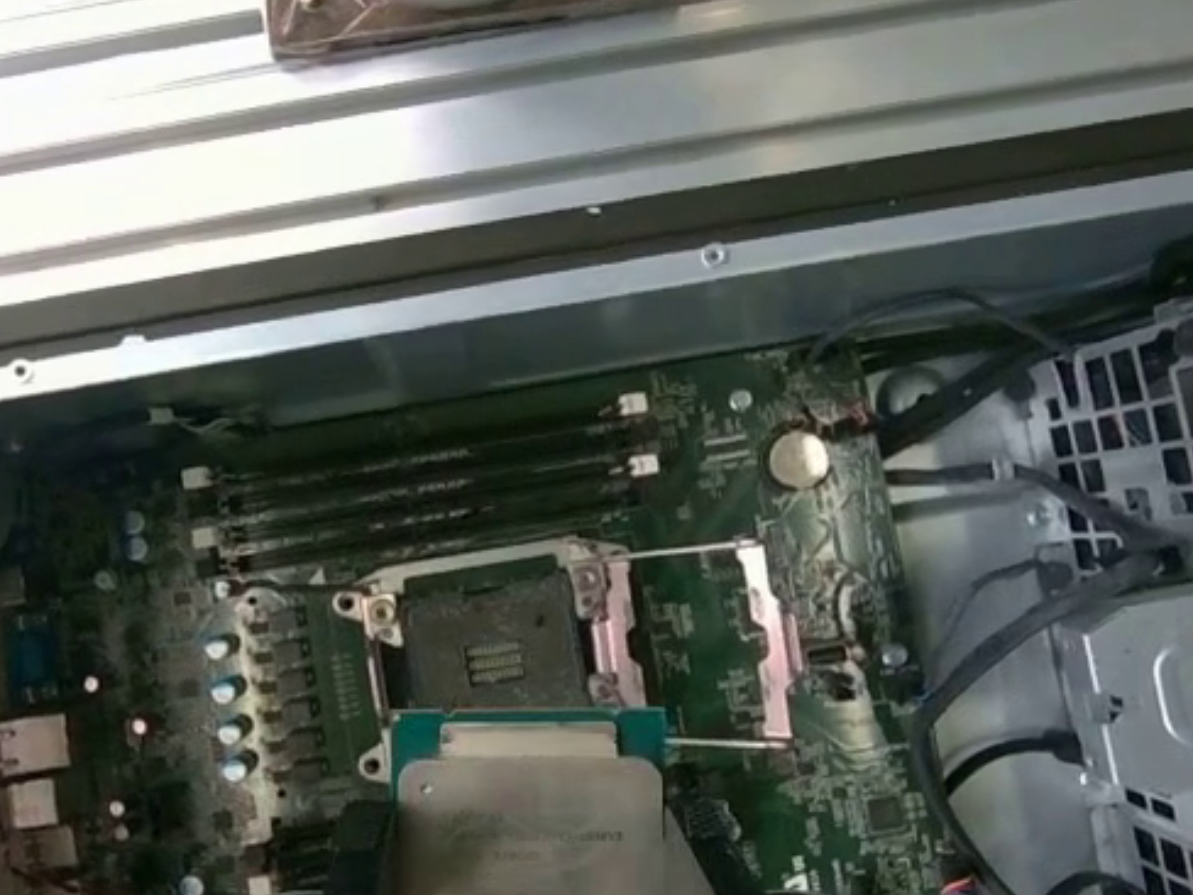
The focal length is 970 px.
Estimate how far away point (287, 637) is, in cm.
33.1
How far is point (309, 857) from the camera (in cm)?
31.8
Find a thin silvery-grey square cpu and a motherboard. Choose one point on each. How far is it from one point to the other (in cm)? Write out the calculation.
Thin silvery-grey square cpu: at (529, 857), depth ~ 15.7 cm
Motherboard: at (668, 534), depth ~ 33.3 cm
Offset in the image plane ~ 7.1 cm
Depth offset = 33.3 - 15.7 = 17.6 cm
Straight-line distance = sqrt(offset in the image plane**2 + depth offset**2) = sqrt(7.1**2 + 17.6**2) = 19.0 cm
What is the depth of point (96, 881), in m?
0.32
